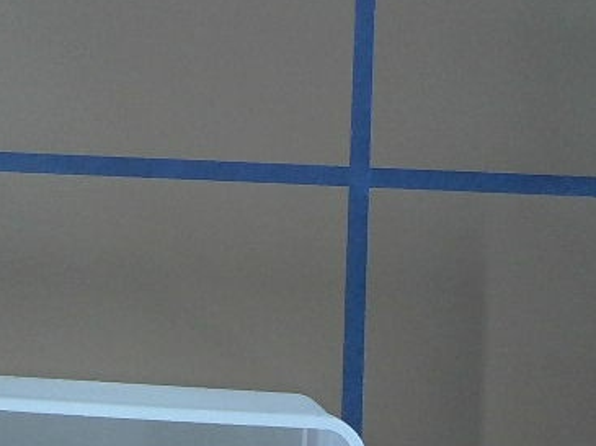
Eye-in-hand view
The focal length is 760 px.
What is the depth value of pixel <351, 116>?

Approximately 38 centimeters

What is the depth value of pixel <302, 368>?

Approximately 37 centimeters

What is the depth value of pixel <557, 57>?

Approximately 38 centimeters

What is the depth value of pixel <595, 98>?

Approximately 38 centimeters

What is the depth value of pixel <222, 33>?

Approximately 38 centimeters

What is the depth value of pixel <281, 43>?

Approximately 38 centimeters

